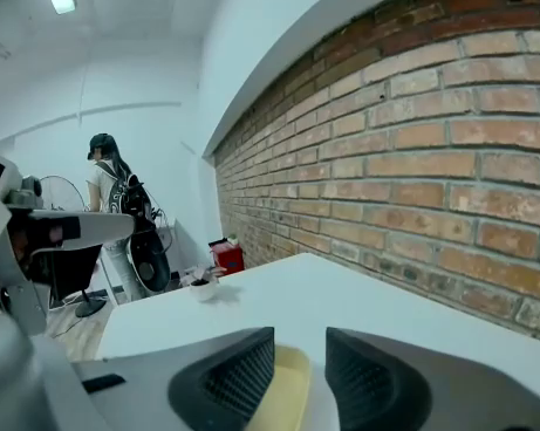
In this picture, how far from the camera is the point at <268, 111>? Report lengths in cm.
78
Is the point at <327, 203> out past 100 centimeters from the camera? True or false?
False
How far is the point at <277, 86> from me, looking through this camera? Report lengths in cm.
70
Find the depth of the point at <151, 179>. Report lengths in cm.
185
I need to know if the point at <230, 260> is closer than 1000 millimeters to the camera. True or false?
False
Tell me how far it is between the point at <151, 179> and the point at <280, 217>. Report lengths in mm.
1774
